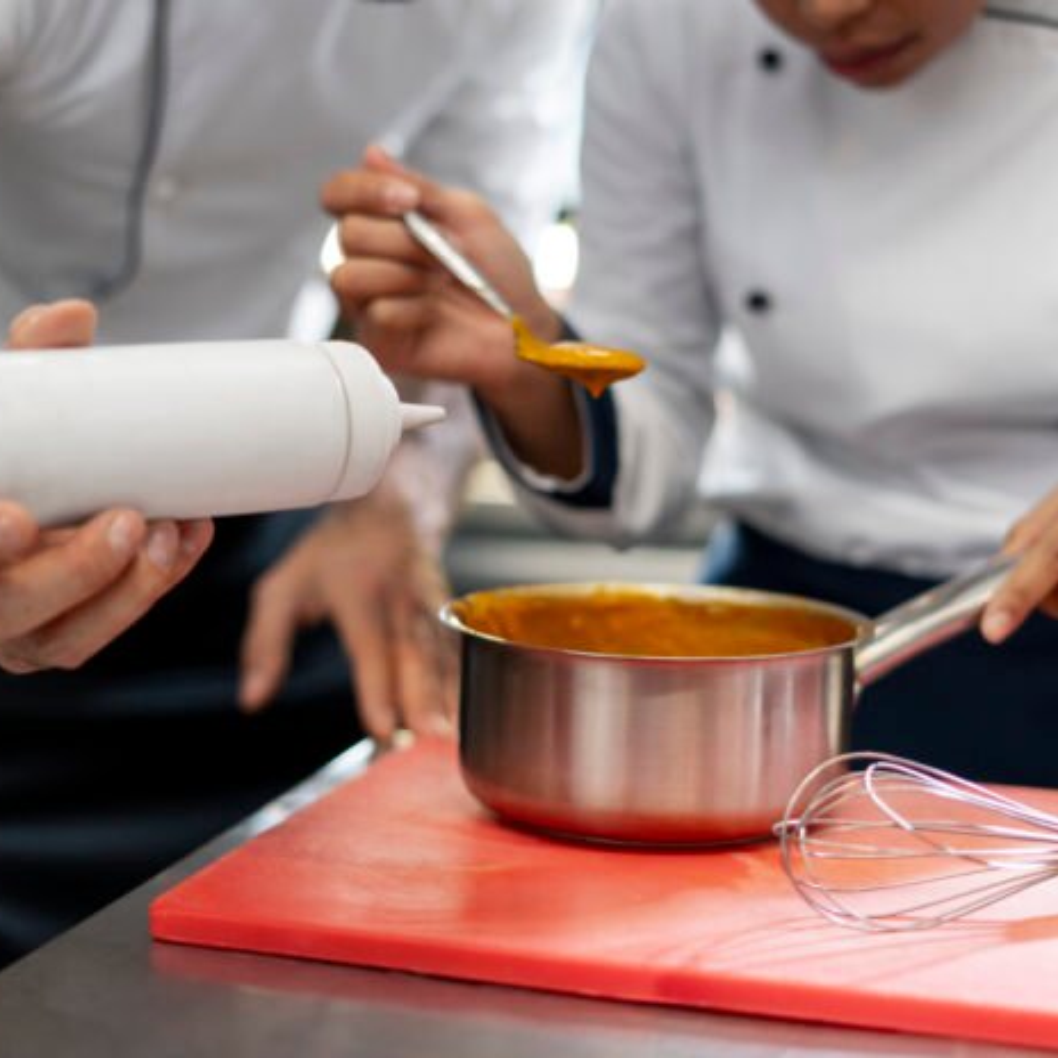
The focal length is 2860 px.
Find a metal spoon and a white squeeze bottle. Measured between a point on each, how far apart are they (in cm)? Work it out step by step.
Metal spoon: pixel (527, 343), depth ≈ 135.3 cm
White squeeze bottle: pixel (158, 427), depth ≈ 104.1 cm
Gap across the image ≈ 14.3 cm
Depth gap = 135.3 - 104.1 = 31.2 cm
Distance = √(gap across the image² + depth gap²) = √(14.3² + 31.2²) = 34.3 cm
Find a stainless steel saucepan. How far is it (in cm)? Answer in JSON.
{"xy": [676, 719], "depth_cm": 116.7}
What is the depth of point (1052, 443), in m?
1.540
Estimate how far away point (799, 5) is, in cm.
139.1
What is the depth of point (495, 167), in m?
1.870
